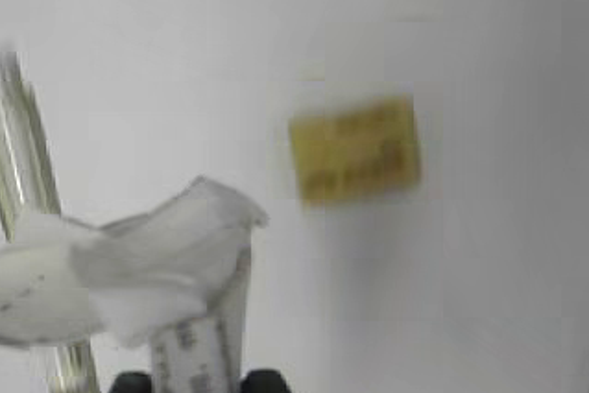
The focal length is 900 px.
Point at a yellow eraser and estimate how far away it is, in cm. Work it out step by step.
Pixel: (357, 154)
Opposite edges: (296, 164), (415, 140)
Size in pixels = √((415 - 296)² + (164 - 140)²) = 121 px
Real size ≈ 3.4 cm
Depth = focal length × real size / size in pixels = 900 × 3.4 / 121 = 25.3 cm
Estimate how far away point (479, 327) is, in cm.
26.6
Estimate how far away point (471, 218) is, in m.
0.260
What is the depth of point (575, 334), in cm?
26.4
